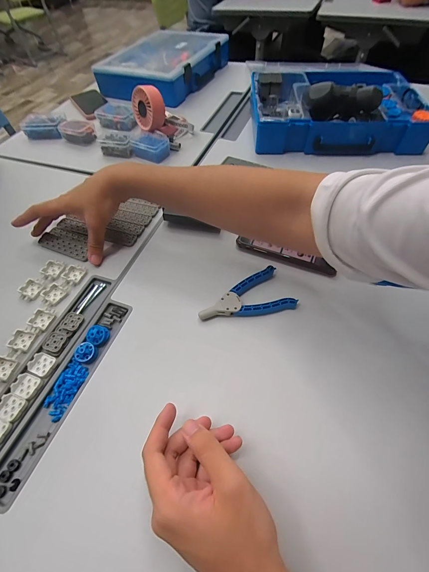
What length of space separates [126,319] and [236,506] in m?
0.256

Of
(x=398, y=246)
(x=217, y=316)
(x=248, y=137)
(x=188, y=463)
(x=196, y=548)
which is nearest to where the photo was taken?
(x=196, y=548)

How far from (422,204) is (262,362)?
0.763ft

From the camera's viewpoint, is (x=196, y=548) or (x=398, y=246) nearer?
(x=196, y=548)

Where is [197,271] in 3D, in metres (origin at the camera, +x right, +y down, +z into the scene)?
(-0.026, -0.023, 0.439)

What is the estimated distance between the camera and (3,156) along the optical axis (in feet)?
2.094

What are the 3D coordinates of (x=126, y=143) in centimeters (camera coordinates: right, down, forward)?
(-18.3, -29.8, 60.0)

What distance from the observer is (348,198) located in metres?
0.273

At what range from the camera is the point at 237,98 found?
80.4cm

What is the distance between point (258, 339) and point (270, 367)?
0.038 m

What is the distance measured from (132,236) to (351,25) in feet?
4.789

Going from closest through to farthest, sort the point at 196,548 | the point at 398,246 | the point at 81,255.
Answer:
the point at 196,548 → the point at 398,246 → the point at 81,255

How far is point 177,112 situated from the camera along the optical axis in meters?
0.753

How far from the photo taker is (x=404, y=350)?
1.176ft

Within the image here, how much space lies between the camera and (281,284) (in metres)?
0.420

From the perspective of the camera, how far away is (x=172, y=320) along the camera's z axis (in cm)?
38.8

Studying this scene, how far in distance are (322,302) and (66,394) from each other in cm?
34.6

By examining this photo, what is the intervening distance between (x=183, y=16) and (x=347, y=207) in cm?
240.3

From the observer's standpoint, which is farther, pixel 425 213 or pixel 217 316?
pixel 217 316

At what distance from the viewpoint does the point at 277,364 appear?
0.359 metres

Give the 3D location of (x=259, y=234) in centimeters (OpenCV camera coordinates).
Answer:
(5.7, -6.5, 36.3)

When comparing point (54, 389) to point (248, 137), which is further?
point (248, 137)

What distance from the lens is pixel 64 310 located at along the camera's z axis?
0.402m
